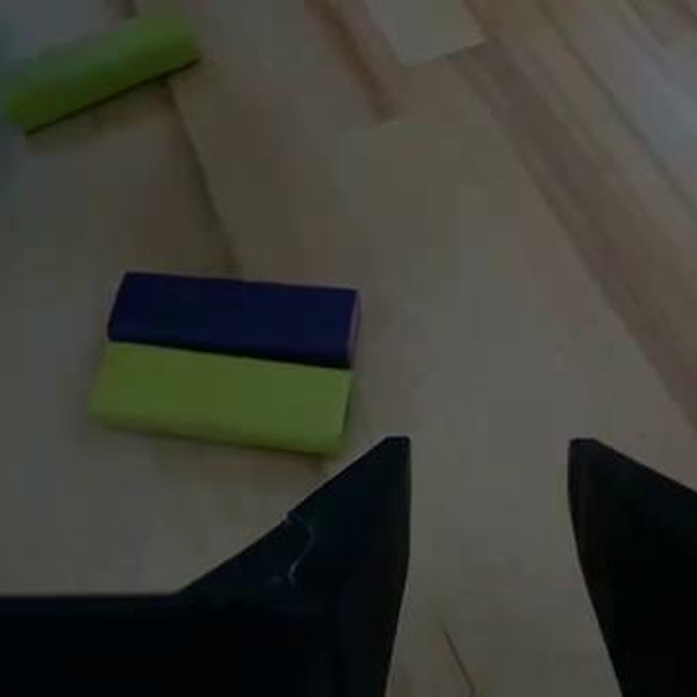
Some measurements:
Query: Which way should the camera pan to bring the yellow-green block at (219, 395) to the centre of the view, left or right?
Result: Left.
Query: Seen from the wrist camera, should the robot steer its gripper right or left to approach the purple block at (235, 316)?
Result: Left.
